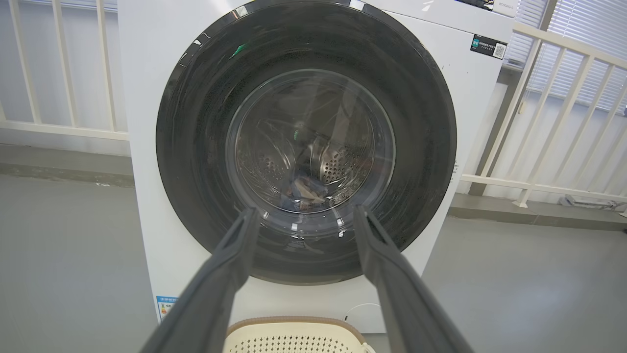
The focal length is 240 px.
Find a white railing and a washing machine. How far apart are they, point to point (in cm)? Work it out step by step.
White railing: pixel (549, 142), depth ≈ 101.6 cm
Washing machine: pixel (307, 101), depth ≈ 38.0 cm
Difference across the image ≈ 105.6 cm
Depth difference = 101.6 - 38.0 = 63.6 cm
Straight-line distance = √(difference across the image² + depth difference²) = √(105.6² + 63.6²) = 123.3 cm
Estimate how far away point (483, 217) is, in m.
1.22
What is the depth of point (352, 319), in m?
0.55
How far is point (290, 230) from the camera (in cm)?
43.9
